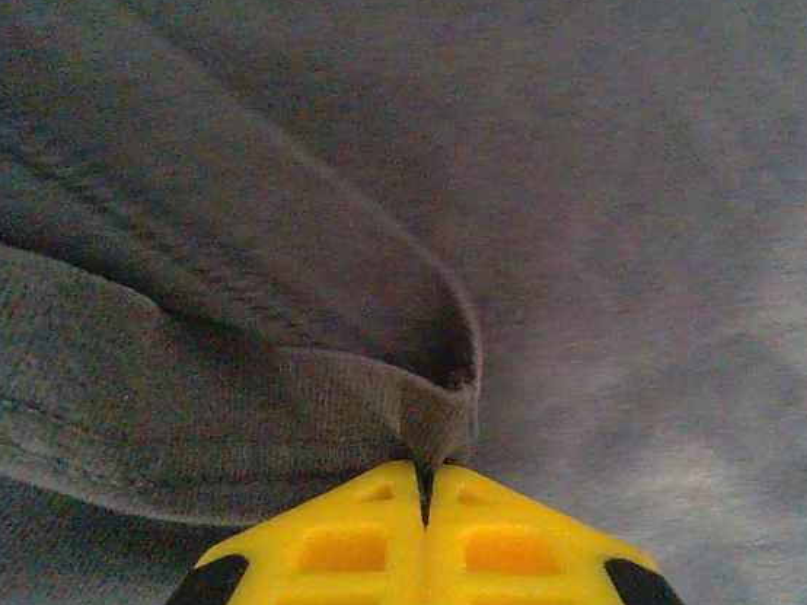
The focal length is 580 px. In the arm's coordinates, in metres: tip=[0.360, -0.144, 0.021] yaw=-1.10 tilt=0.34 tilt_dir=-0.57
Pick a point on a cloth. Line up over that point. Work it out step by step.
Cloth: at (632, 130)
Where the gripper would land: (420, 484)
Gap right in the image ≈ 0.034 m
Gap up in the image ≈ 0.058 m
Image right, in the arm's axes = (cos(yaw), sin(yaw)) = (cos(-1.10), sin(-1.10)) = (0.454, -0.891)
Image up, in the arm's axes = (-sin(yaw), cos(yaw)) = (0.891, 0.454)
Move = gap right × image right + gap up × image up = 0.034 × (0.454, -0.891) + 0.058 × (0.891, 0.454) = (0.067, -0.004) m
Goal = tip + move = (0.360, -0.144) + (0.067, -0.004) = (0.427, -0.148) m
Distance to move = √(0.067² + (-0.004)²) = 0.067 m
Lined up before the move (within 0.02 m)? 0.067 ≥ 0.02, so no
